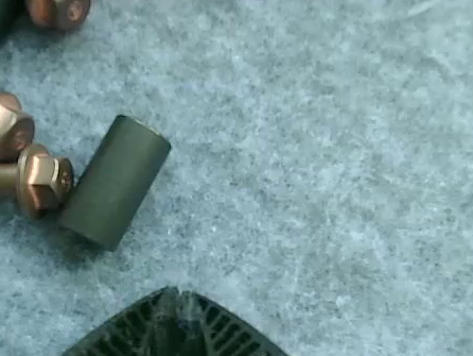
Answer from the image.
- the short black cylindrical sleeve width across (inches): 0.7
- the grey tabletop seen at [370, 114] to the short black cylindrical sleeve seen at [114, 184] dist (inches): 3.1
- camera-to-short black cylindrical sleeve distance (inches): 4.9
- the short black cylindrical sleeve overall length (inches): 1.3
